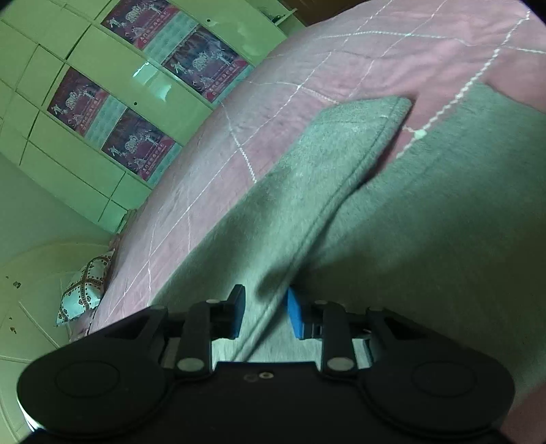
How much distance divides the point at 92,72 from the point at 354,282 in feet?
6.507

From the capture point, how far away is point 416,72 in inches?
6.91

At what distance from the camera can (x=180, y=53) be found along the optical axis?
4.158ft

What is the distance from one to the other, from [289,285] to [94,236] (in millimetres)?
2084

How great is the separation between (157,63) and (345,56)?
154.3 cm

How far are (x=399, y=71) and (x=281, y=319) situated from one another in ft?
0.824

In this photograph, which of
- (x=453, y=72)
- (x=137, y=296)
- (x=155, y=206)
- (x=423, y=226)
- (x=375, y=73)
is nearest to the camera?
(x=423, y=226)

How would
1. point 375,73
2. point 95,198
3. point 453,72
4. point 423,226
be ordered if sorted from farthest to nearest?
point 95,198 → point 375,73 → point 453,72 → point 423,226

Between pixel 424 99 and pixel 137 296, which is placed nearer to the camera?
pixel 424 99

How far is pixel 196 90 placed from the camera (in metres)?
1.441

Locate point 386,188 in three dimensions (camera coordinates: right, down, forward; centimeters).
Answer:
(6.4, -2.6, 13.2)

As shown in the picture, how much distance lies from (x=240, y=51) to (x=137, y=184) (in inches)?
47.18

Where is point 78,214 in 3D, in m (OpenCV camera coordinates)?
(-1.603, -0.170, 1.683)

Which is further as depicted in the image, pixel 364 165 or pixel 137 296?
pixel 137 296

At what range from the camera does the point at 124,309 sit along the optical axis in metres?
0.486

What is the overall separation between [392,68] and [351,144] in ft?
0.467

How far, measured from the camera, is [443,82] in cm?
14.4

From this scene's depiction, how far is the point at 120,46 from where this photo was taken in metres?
1.121

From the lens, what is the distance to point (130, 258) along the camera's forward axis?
2.211ft

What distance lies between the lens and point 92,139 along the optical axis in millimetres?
1431

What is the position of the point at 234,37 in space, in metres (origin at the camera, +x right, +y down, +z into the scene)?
(-0.238, -1.277, 1.283)

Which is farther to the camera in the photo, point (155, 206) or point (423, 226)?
point (155, 206)

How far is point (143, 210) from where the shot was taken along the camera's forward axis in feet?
3.268
